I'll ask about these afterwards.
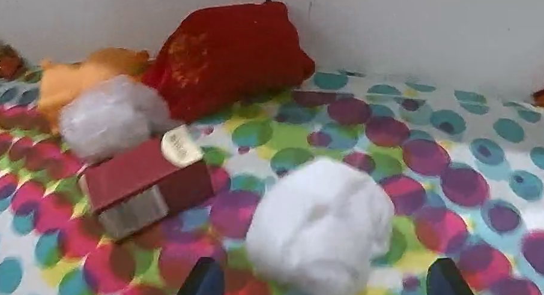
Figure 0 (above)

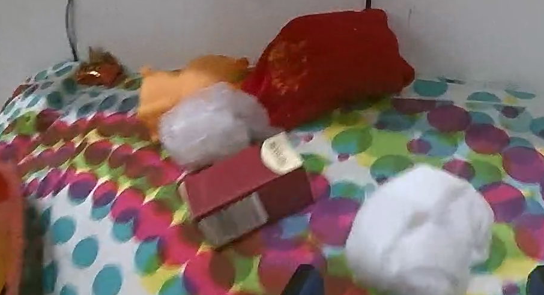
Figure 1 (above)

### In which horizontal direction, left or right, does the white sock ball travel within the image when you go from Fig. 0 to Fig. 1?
Right

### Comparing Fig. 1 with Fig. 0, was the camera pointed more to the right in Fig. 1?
No

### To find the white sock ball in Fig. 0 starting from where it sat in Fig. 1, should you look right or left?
Left

